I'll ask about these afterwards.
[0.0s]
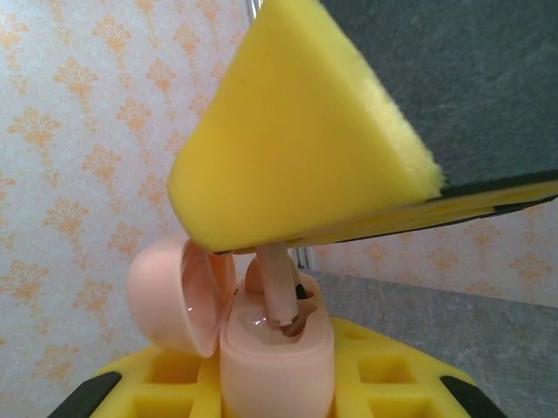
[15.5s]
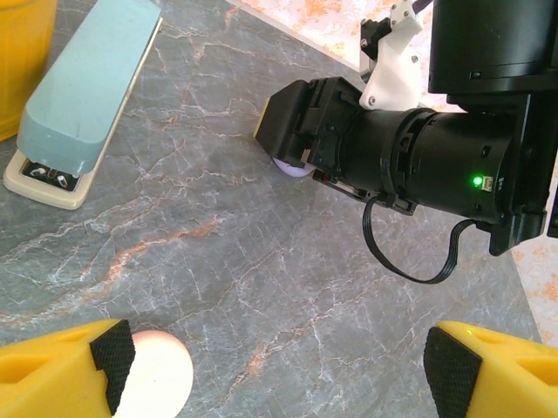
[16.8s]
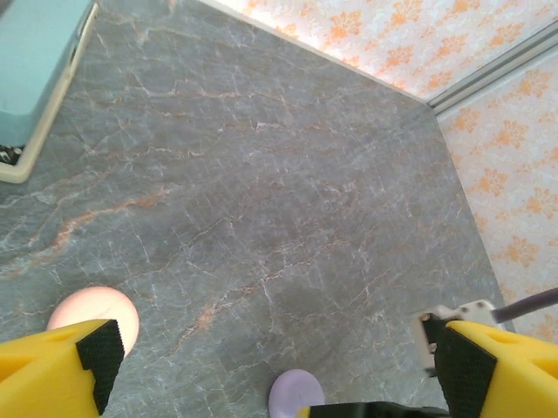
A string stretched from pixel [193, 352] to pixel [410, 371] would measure twenty-six centimetres.
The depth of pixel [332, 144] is forty-four centimetres.
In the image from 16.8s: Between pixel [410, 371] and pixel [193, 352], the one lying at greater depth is pixel [410, 371].
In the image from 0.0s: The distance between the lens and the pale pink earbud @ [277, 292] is six centimetres.
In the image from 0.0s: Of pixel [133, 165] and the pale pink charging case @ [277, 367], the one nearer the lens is the pale pink charging case @ [277, 367].
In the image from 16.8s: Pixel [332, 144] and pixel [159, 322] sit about thirty centimetres from each other.
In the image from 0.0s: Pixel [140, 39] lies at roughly fifty-six centimetres from the camera.
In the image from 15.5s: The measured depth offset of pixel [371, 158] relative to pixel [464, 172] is five centimetres.
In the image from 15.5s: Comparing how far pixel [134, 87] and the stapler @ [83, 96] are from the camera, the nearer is the stapler @ [83, 96].
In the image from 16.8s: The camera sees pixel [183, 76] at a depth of thirty-three centimetres.
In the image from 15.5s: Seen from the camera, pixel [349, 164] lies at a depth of twenty-three centimetres.
